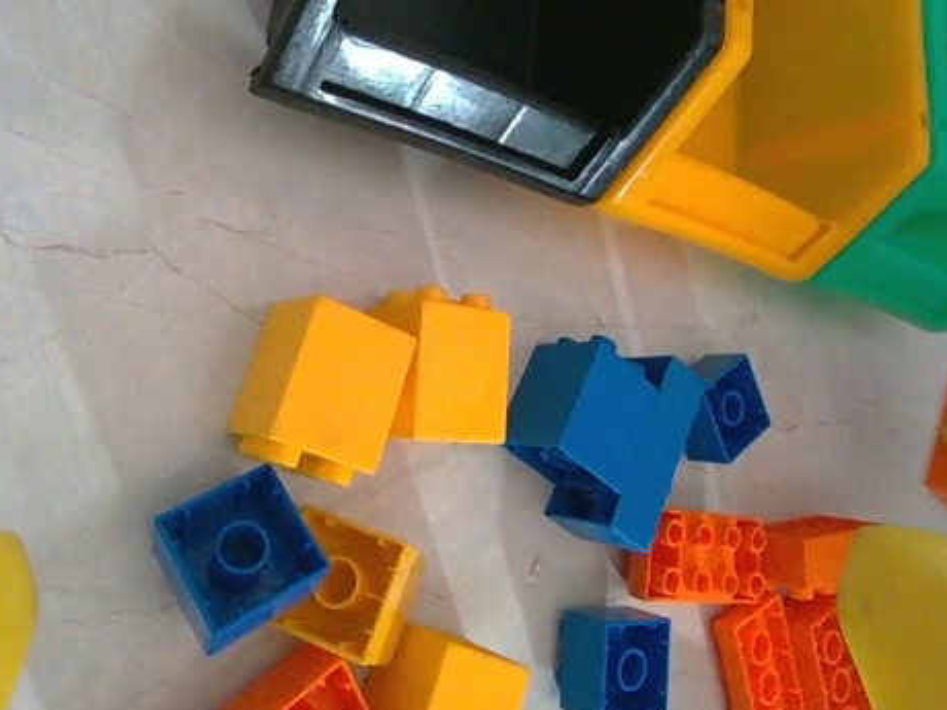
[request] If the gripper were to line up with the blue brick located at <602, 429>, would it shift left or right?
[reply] Right
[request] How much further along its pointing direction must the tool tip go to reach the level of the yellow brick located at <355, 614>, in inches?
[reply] About 3.2 inches
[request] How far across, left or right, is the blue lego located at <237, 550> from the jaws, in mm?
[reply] 48 millimeters to the left
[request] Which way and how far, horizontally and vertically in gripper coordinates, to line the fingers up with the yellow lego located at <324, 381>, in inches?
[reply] 1.1 inches to the left, then 1.7 inches down
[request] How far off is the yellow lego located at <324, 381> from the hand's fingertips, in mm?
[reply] About 114 millimeters
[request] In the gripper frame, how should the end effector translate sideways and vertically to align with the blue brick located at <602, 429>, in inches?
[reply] 2.1 inches to the right, then 3.4 inches down
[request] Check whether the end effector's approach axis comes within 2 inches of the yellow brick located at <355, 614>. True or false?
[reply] False
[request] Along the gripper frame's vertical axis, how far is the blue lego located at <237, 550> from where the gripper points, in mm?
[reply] 79 millimeters down
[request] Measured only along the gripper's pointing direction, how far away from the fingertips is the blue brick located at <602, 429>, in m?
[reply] About 0.139 meters
